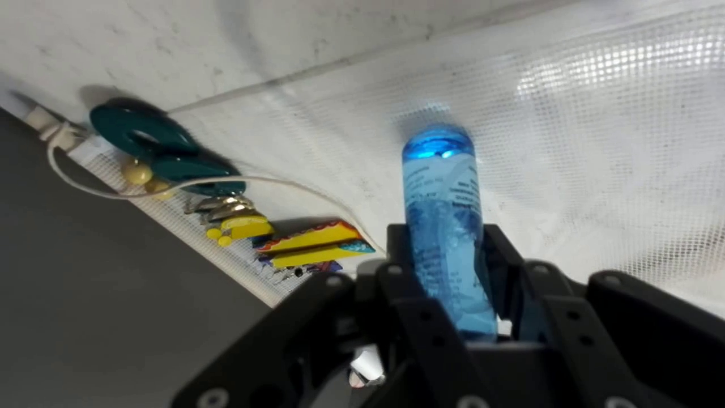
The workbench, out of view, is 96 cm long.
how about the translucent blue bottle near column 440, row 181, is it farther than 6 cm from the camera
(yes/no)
Yes

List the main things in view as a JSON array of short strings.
["bottle", "black gripper", "white mesh material", "white cord", "dark teal object with a hole", "small yellow items", "dark grey surface"]

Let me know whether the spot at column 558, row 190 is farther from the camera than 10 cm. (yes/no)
Yes

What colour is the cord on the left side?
The cord is white.

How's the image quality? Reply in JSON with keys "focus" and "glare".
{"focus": "somewhat soft", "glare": "bright reflection on the mesh at upper right"}

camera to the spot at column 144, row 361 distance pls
About 36.0 cm

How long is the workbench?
96 cm

